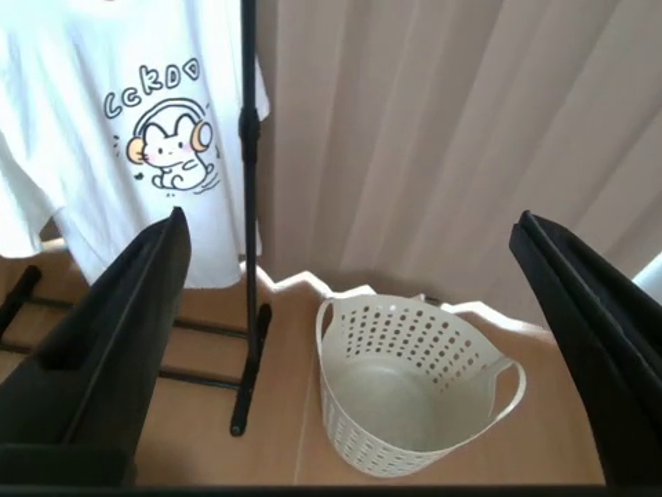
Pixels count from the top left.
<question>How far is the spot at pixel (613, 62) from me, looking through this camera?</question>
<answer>779 millimetres</answer>
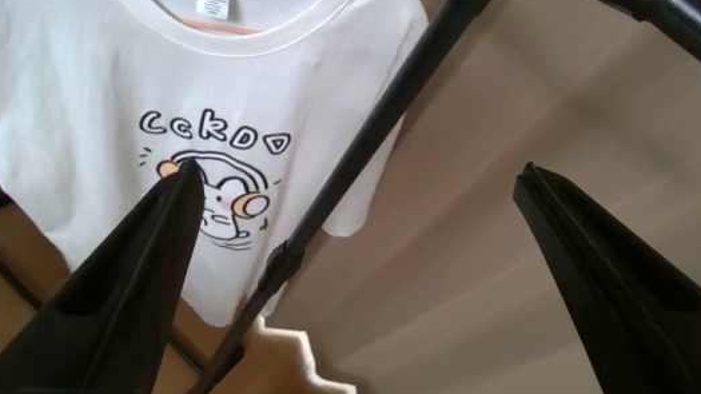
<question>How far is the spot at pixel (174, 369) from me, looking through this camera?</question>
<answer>1022 millimetres</answer>
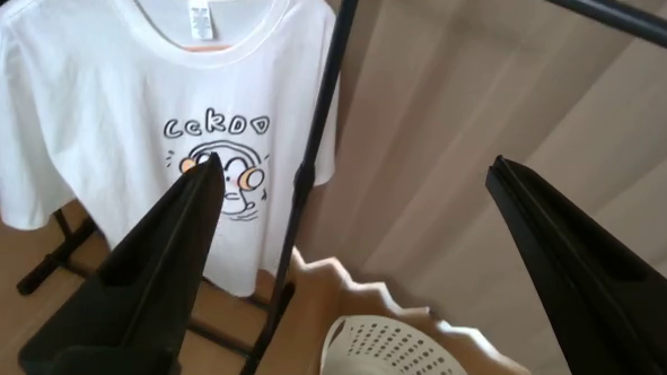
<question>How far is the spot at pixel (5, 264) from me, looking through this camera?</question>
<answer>1100 millimetres</answer>
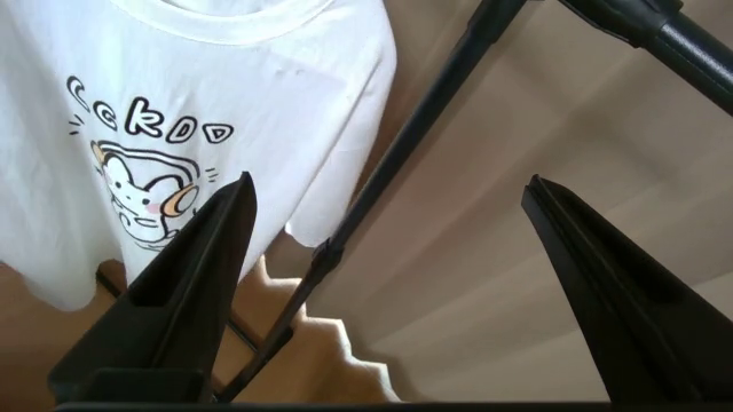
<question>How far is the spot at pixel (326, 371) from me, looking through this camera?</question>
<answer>1132 millimetres</answer>
